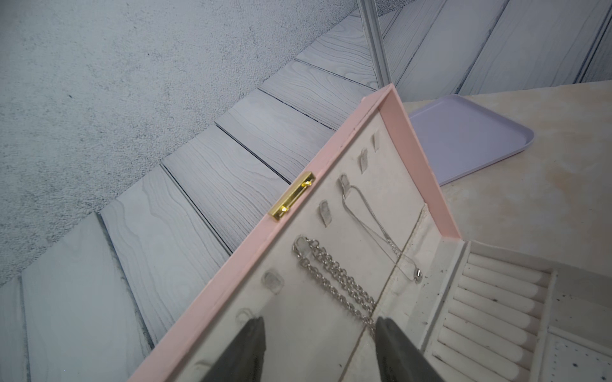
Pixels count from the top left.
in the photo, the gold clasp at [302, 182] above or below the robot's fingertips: Above.
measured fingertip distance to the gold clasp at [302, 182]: 7 cm.
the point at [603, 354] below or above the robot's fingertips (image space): Below.
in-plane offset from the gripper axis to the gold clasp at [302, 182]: Left 1 cm, up 4 cm.
